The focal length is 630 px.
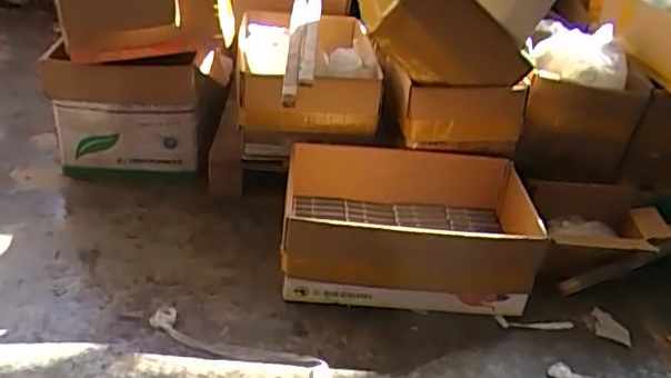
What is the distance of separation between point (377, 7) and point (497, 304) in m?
0.809

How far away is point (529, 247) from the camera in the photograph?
1.348 meters

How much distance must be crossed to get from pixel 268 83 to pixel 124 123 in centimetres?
44.5

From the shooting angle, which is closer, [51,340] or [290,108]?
[51,340]

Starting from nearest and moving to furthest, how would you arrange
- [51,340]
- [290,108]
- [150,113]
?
[51,340] < [290,108] < [150,113]

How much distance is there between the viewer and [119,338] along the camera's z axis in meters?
1.310

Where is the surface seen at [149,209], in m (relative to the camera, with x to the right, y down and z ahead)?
(-0.487, 0.054, 1.652)

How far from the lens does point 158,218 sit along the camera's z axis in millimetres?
1659

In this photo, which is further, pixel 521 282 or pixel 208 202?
pixel 208 202

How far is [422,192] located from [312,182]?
290 millimetres

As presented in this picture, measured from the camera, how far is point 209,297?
4.726 ft

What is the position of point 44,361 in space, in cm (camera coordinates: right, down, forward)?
(-57.2, 34.0, 124.5)

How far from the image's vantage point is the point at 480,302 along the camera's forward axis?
1.430 metres

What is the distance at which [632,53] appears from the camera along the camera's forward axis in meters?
1.873

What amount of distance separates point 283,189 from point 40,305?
635 mm

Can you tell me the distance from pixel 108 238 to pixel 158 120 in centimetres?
32.9

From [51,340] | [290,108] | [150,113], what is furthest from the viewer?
[150,113]

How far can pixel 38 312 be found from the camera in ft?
4.444

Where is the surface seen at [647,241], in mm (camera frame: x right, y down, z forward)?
(755, 128, 1530)

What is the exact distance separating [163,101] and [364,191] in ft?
1.862

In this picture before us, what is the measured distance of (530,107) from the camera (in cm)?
163.7

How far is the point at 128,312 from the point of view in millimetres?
1368
